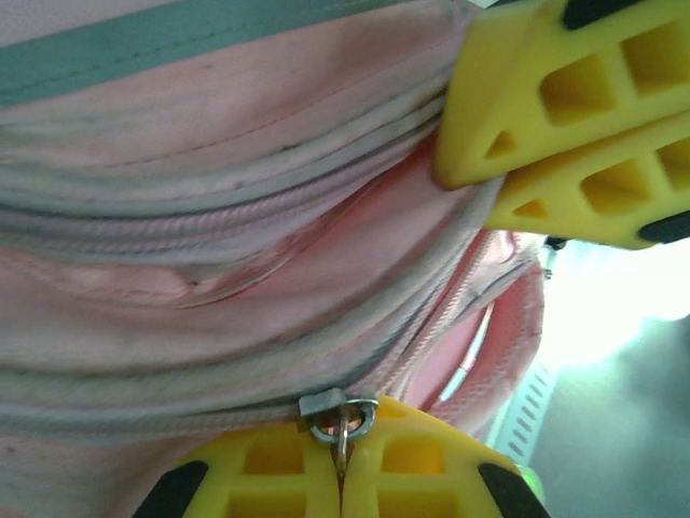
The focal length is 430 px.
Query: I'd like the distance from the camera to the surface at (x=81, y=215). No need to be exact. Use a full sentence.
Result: The surface at (x=81, y=215) is at a depth of 66 millimetres.
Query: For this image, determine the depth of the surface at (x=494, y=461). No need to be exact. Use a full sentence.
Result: The distance between the lens and the surface at (x=494, y=461) is 65 millimetres.
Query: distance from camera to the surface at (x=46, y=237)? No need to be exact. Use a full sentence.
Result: The z-distance from the camera to the surface at (x=46, y=237) is 66 millimetres.
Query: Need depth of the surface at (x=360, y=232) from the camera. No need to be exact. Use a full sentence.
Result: From the viewpoint of this photo, the surface at (x=360, y=232) is 80 millimetres away.
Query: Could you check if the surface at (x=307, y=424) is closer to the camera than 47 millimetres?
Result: No.
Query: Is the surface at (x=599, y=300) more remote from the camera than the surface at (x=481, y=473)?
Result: Yes.
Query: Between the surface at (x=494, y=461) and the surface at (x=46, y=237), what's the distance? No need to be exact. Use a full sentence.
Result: distance from the surface at (x=494, y=461) to the surface at (x=46, y=237) is roughly 78 millimetres
